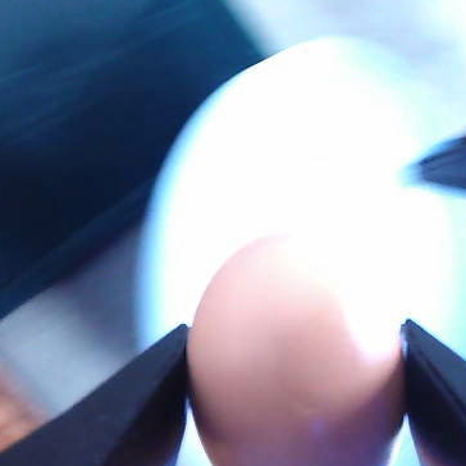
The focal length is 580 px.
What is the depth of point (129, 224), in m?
0.32
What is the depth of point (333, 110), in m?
0.30
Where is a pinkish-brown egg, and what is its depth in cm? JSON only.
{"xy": [295, 356], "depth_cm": 9.4}
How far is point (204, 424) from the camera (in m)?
0.10
